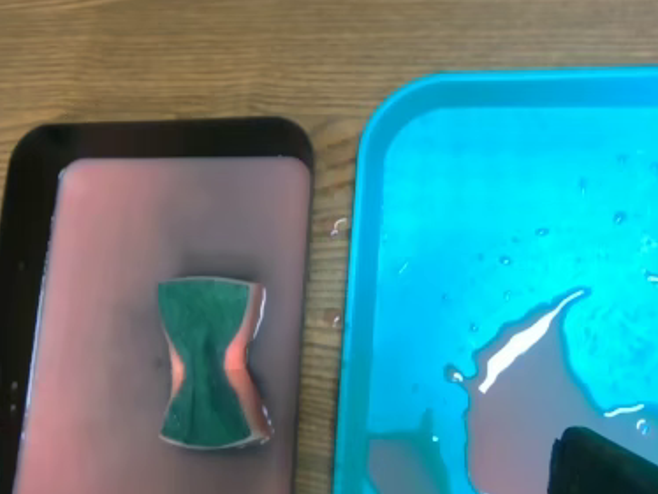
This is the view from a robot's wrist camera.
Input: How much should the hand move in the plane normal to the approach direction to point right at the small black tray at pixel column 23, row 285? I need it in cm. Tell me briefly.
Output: Go 15 cm left and 10 cm down.
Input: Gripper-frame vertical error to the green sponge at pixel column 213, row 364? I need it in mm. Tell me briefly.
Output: The gripper should go 114 mm down.
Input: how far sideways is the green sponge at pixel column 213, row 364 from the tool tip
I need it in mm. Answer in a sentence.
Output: For the fingers to line up with the green sponge at pixel column 213, row 364, the hand should shift 31 mm left.
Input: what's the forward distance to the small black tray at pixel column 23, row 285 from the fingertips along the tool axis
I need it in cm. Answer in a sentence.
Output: For the fingertips to be even with the small black tray at pixel column 23, row 285, the arm must advance 23 cm.
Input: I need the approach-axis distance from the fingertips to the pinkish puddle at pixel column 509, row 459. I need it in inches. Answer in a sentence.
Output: To be level with the pinkish puddle at pixel column 509, row 459, the gripper must still advance 5 in.
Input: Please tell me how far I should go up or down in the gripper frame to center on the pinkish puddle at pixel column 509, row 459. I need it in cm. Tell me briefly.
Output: The gripper should go 14 cm down.
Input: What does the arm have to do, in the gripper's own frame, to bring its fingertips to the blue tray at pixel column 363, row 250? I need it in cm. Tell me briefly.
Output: Shift 5 cm right, 6 cm down and 21 cm forward.
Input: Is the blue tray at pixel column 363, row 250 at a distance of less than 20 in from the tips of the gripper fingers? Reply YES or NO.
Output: YES.
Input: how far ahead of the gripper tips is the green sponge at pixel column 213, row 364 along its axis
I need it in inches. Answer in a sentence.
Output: Measured along the approach axis, the fingertips are short of the green sponge at pixel column 213, row 364 by 7 in.
